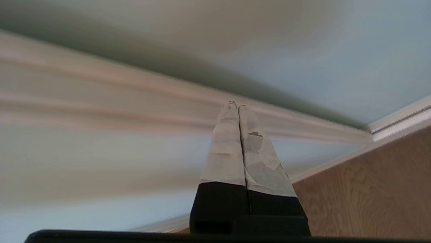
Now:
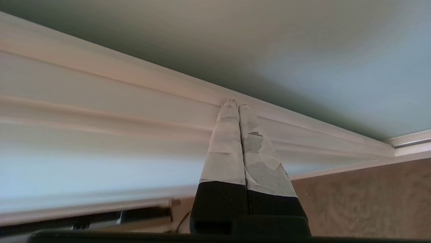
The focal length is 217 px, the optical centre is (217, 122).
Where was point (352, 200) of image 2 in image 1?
[311, 203]
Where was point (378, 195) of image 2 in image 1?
[330, 194]
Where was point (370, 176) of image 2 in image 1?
[321, 178]
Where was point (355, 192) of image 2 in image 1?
[313, 195]
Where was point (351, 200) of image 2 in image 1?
[311, 202]
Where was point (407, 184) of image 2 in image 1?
[347, 180]
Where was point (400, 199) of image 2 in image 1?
[345, 194]
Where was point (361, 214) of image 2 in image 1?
[321, 213]
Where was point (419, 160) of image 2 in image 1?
[351, 158]
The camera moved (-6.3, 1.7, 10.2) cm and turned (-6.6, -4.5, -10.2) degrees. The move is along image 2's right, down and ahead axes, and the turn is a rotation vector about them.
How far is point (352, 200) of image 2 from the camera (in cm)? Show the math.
Same point in image 1: (311, 203)
Lens distortion: small
With the camera's turn undone = (311, 203) rotated by (6.6, 4.5, 10.2) degrees = (314, 194)
Shift in x = 314 - 352 = -38 px
Pixels from centre = 314 - 217 = 97 px
Depth = (focal length · move right - pixels from centre · move ahead) / shift = (217 · (-6.3) - 97 · 10.2) / (-38) = (-1367.1 - 989.4) / (-38) = -2356.5 / (-38) = 62.0 cm
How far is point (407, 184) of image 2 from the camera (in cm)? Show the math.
Same point in image 1: (347, 180)
Lens distortion: small
With the camera's turn undone = (347, 180) rotated by (6.6, 4.5, 10.2) degrees = (356, 180)
Shift in x = 356 - 407 = -51 px
Pixels from centre = 356 - 217 = 139 px
Depth = (focal length · move right - pixels from centre · move ahead) / shift = (217 · (-6.3) - 139 · 10.2) / (-51) = (-1367.1 - 1417.8) / (-51) = -2784.9 / (-51) = 54.6 cm
